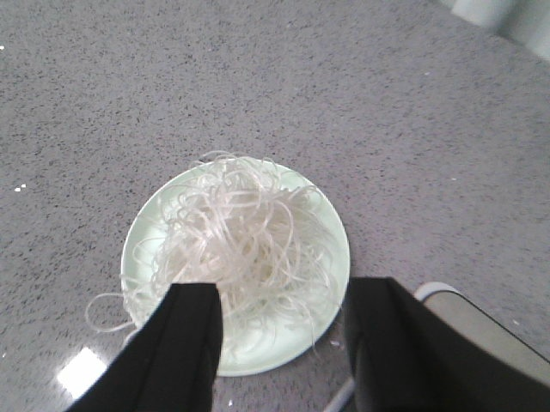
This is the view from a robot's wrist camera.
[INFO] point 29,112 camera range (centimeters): 43.4
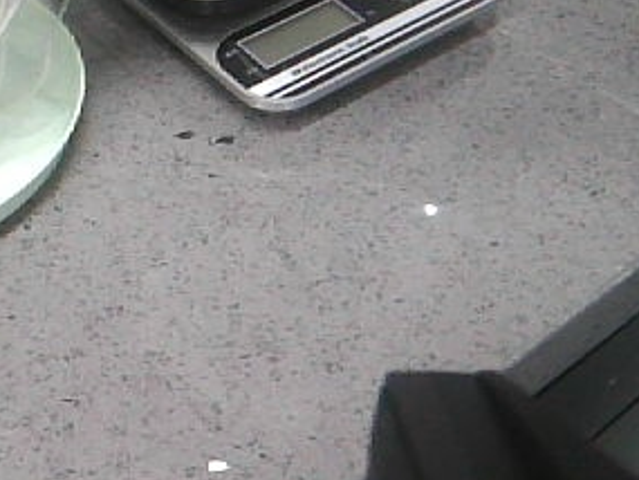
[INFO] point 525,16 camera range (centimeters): 52.1
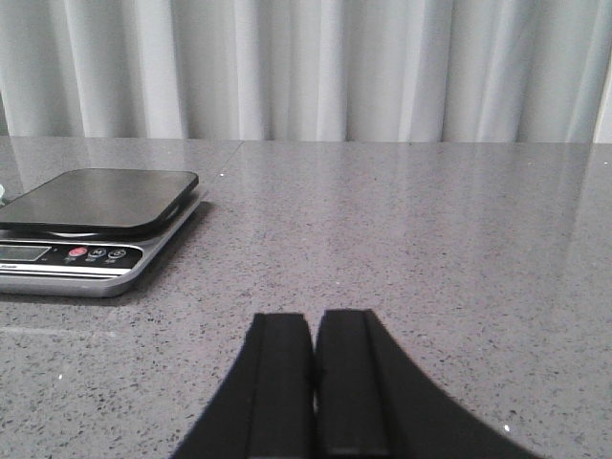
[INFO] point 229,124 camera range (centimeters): 79.6
